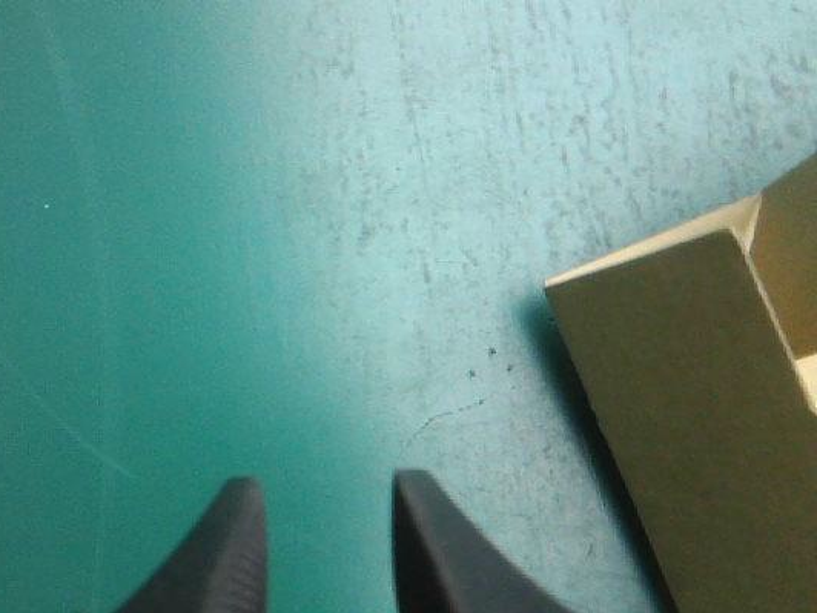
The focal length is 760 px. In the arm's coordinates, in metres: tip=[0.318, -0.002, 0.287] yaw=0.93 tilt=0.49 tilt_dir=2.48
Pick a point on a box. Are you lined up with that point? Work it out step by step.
Box: pixel (710, 446)
Going straight down, the gripper lands at: (322, 461)
Error right in the picture ≈ 0.139 m
Error up in the picture ≈ 0.004 m
Picture right, in the arm's axes = (cos(yaw), sin(yaw)) = (cos(0.93), sin(0.93)) = (0.598, 0.802)
Picture up, in the arm's axes = (-sin(yaw), cos(yaw)) = (-0.802, 0.598)
Move = error right × picture right + error up × picture up = 0.139 × (0.598, 0.802) + 0.004 × (-0.802, 0.598) = (0.080, 0.114) m
New position = tip + move = (0.318, -0.002) + (0.080, 0.114) = (0.398, 0.112) m
Distance to move = √(0.080² + 0.114²) = 0.139 m
Lined up (within 0.02 m)? 0.139 ≥ 0.02, so no
